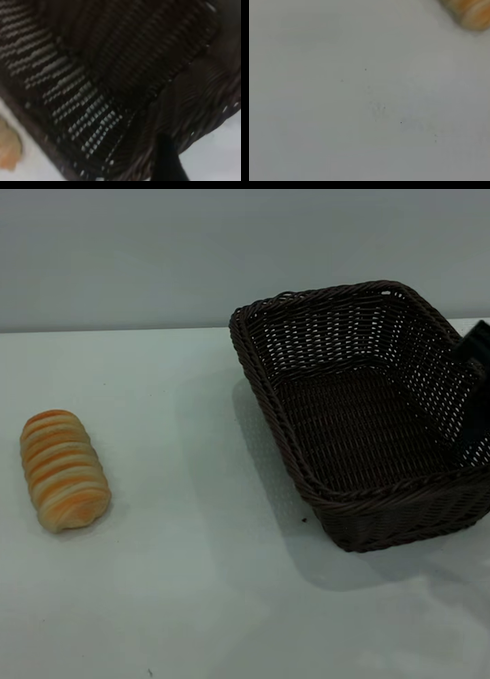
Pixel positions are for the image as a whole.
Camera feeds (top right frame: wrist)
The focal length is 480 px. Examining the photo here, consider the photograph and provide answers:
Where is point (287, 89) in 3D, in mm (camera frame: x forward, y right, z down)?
(443, -76, -1)

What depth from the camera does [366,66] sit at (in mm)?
457

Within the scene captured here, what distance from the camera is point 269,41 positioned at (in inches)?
17.90

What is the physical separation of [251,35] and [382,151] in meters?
0.17

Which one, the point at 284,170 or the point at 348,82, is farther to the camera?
the point at 348,82

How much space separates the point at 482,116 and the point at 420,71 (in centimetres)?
7.2

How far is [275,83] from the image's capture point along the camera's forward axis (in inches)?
17.46

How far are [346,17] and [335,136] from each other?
0.12m

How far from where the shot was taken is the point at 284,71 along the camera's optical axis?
1.469 ft

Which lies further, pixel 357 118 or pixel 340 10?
pixel 340 10

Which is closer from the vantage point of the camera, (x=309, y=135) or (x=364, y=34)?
(x=309, y=135)

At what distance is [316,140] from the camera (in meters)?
0.43

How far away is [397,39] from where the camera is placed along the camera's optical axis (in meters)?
0.47

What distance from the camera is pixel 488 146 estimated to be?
44.6 cm

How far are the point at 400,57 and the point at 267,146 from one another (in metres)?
0.15

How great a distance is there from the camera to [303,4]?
468 millimetres

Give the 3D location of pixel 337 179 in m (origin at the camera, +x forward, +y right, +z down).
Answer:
(0.423, -0.028, 0.080)

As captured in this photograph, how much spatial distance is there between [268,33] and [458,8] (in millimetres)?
180

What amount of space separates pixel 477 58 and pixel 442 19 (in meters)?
0.05

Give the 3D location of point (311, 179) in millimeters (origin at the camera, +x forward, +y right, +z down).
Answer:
(421, -52, 79)

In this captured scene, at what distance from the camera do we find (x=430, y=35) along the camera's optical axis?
47.2 centimetres
